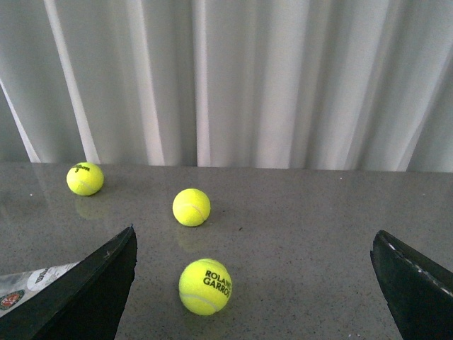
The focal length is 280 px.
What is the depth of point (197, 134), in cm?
67.9
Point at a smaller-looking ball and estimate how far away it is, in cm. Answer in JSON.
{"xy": [85, 176], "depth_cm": 55.8}
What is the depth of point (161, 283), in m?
0.409
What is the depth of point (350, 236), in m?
0.504
